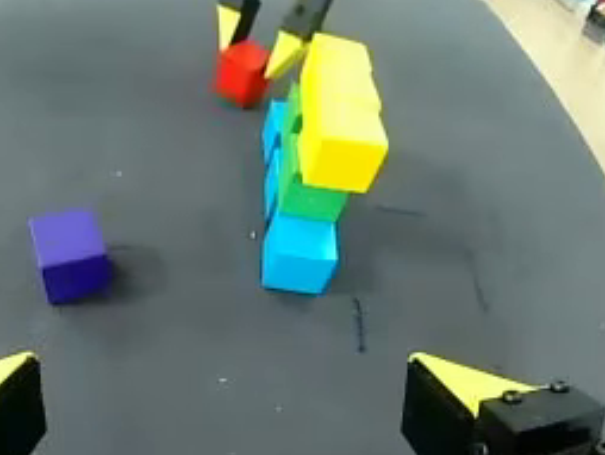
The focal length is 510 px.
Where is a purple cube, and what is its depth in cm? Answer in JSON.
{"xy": [72, 251], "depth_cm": 20.9}
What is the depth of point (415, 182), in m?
0.34
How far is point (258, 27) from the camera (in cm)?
45.4
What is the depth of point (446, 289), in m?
0.27
